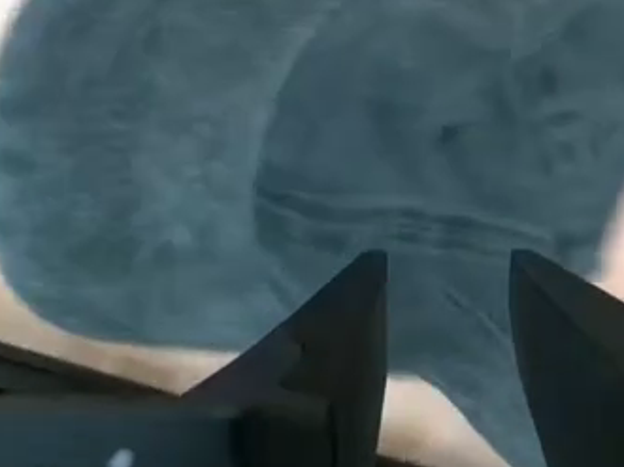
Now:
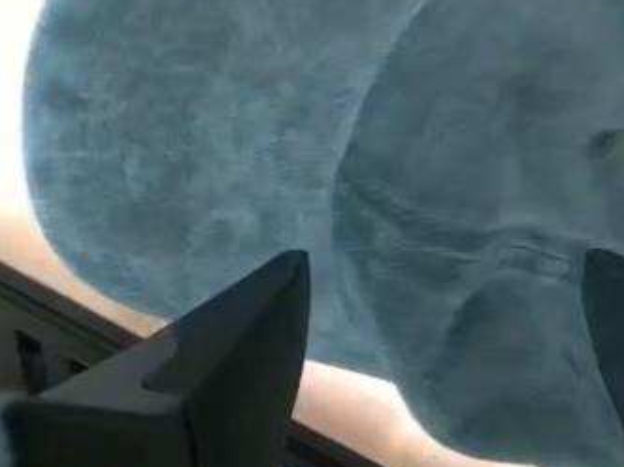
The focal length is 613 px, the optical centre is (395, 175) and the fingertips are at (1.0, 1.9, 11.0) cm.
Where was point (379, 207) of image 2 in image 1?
[290, 206]
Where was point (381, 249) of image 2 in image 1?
[296, 236]
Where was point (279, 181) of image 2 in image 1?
[209, 202]
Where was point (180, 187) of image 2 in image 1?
[126, 222]
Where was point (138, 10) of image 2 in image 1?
[71, 84]
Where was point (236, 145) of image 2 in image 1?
[168, 180]
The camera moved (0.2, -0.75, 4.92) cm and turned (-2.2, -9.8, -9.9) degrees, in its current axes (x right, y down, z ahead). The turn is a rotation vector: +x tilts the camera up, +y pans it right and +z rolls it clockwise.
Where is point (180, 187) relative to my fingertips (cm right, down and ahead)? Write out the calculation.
In image 1: (126, 222)
Lens distortion: small
Corrected for the turn = (126, 222) rotated by (2.2, 9.8, 9.9) degrees = (241, 161)
Parallax in x = 241 - 180 = 61 px
Pixels from centre = 241 - 395 = -154 px
Depth = (focal length * move right - pixels from centre * move ahead) / parallax = (613 * 0.2 - (-154) * 4.92) / 61 = (122.6 - (-757.68)) / 61 = 880.28 / 61 = 14.4 cm
Right of the camera = (x - centre x) * depth / focal length = (180 - 395) * 14.4 / 613 = -5.1 cm
Down from the camera = (y - centre y) * depth / focal length = (187 - 175) * 14.4 / 613 = 0.3 cm
From the fingertips = (right, down, depth) - fingertips = (-5.1, 0.3, 14.4) - (1.0, 1.9, 11.0) = (-6.1, -1.6, 3.4) cm
Would closing now pinch that exact spot? no
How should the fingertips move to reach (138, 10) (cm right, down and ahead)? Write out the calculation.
In image 1: (71, 84)
Lens distortion: small
Corrected for the turn = (71, 84) rotated by (2.2, 9.8, 9.9) degrees = (213, 24)
Parallax in x = 213 - 138 = 75 px
Pixels from centre = 213 - 395 = -182 px
Depth = (focal length * move right - pixels from centre * move ahead) / parallax = (613 * 0.2 - (-182) * 4.92) / 75 = (122.6 - (-895.44)) / 75 = 1018.04 / 75 = 13.6 cm
Right of the camera = (x - centre x) * depth / focal length = (138 - 395) * 13.6 / 613 = -5.7 cm
Down from the camera = (y - centre y) * depth / focal length = (10 - 175) * 13.6 / 613 = -3.7 cm
From the fingertips = (right, down, depth) - fingertips = (-5.7, -3.7, 13.6) - (1.0, 1.9, 11.0) = (-6.7, -5.6, 2.6) cm
Would closing now pinch that exact spot? no
